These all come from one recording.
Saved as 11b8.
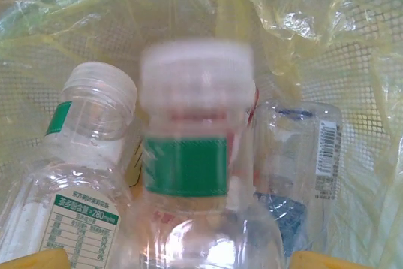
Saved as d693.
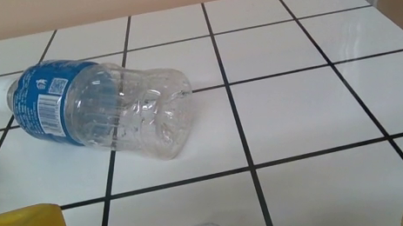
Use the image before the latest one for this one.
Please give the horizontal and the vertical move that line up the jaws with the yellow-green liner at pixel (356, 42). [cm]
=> Right: 7.6 centimetres / up: 6.0 centimetres
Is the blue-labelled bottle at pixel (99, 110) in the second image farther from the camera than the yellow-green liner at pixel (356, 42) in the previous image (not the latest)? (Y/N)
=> Y
